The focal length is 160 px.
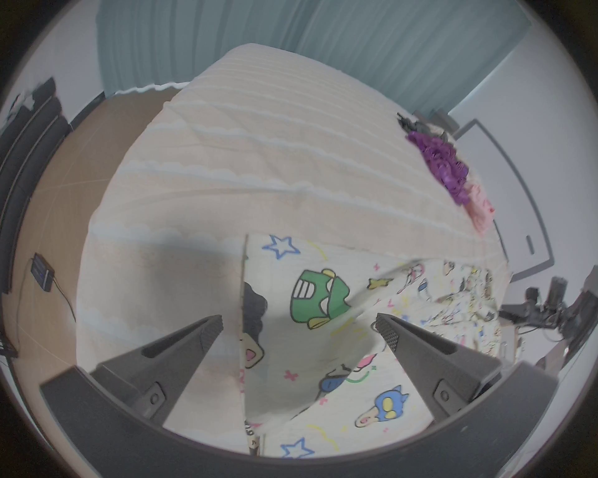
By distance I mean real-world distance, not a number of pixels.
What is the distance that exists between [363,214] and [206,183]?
18.0 centimetres

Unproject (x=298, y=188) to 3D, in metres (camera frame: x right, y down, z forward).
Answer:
(0.001, -0.056, 0.173)

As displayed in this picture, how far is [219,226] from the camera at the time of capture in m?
0.129

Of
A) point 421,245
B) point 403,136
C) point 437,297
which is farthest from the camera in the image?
point 403,136

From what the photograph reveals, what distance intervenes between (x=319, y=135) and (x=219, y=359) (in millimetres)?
302

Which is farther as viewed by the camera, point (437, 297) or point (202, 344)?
point (437, 297)

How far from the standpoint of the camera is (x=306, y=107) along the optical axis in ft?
0.874

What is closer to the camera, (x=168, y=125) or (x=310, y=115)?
(x=168, y=125)

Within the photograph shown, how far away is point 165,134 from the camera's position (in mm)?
144

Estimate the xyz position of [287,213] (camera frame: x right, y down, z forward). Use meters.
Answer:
(-0.010, -0.026, 0.157)

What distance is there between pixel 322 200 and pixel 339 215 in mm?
25

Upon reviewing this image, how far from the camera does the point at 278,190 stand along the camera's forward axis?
0.163m

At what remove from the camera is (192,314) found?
9.6 centimetres

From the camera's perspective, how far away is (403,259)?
188 mm

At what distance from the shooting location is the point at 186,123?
15.9 centimetres

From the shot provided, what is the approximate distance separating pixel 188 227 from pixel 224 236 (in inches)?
1.27

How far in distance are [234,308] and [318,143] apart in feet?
0.780

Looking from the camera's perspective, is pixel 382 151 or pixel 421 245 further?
pixel 382 151

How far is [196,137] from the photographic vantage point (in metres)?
0.155

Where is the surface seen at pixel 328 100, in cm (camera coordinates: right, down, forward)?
(7.8, -34.9, 32.6)

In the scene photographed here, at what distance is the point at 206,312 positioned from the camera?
10.0cm

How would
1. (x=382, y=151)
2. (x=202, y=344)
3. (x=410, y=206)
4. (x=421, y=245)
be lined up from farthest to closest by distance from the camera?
(x=382, y=151) > (x=410, y=206) > (x=421, y=245) > (x=202, y=344)

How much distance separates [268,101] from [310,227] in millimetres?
257
